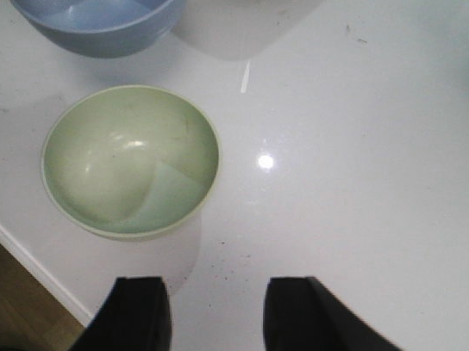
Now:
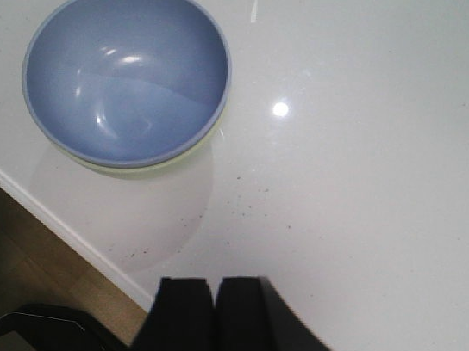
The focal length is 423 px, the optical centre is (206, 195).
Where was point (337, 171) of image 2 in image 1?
[314, 242]
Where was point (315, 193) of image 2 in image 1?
[292, 262]
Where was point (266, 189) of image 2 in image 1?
[248, 256]
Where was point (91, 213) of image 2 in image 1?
[82, 270]
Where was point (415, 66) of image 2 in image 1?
[386, 151]
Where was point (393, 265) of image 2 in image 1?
hidden
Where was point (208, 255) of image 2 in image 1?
[190, 317]
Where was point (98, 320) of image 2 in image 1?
out of view
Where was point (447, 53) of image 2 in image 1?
[414, 141]
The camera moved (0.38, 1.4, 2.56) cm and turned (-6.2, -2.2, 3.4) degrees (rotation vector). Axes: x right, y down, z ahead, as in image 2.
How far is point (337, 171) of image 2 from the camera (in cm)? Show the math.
Same point in image 1: (314, 242)
Lens distortion: small
With the camera's turn undone = (314, 242) rotated by (6.2, 2.2, -3.4) degrees = (332, 189)
Shift in y = 189 - 171 = 18 px
Pixels from centre = 189 - 195 = -6 px
Depth = (focal length · move down - pixels from centre · move ahead) / shift = (423 · 1.4 - (-6) · 2.56) / 18 = (592.2 - (-15.36)) / 18 = 607.56 / 18 = 33.8 cm
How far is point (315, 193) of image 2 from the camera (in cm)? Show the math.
Same point in image 1: (292, 262)
Lens distortion: small
With the camera's turn undone = (292, 262) rotated by (6.2, 2.2, -3.4) degrees = (311, 210)
Shift in y = 210 - 193 = 17 px
Pixels from centre = 210 - 195 = 15 px
Depth = (focal length · move down - pixels from centre · move ahead) / shift = (423 · 1.4 - 15 · 2.56) / 17 = (592.2 - 38.4) / 17 = 553.8 / 17 = 32.6 cm
